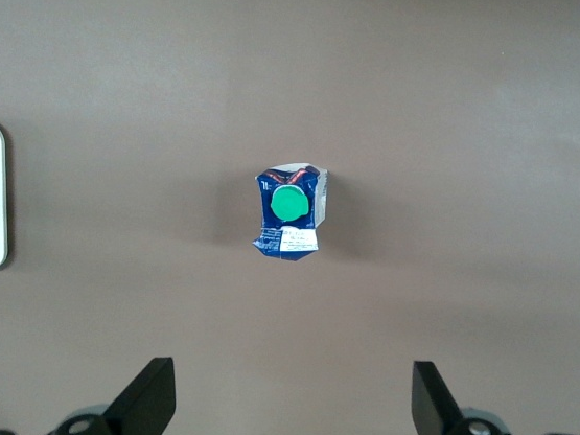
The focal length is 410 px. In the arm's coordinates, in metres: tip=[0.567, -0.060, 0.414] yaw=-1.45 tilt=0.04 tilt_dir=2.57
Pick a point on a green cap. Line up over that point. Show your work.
Green cap: at (291, 205)
Spot straight below the gripper: (317, 251)
Offset right in the picture ≈ -0.024 m
Offset up in the picture ≈ 0.044 m
Picture right, in the arm's axes = (cos(yaw), sin(yaw)) = (cos(-1.45), sin(-1.45)) = (0.121, -0.993)
Picture up, in the arm's axes = (-sin(yaw), cos(yaw)) = (0.993, 0.121)
Move = offset right × picture right + offset up × picture up = -0.024 × (0.121, -0.993) + 0.044 × (0.993, 0.121) = (0.041, 0.029) m
New position = tip + move = (0.567, -0.060) + (0.041, 0.029) = (0.608, -0.031) m
Length of the move = √(0.041² + 0.029²) = 0.050 m
Lined up already (within 0.02 m)? 0.050 ≥ 0.02, so no
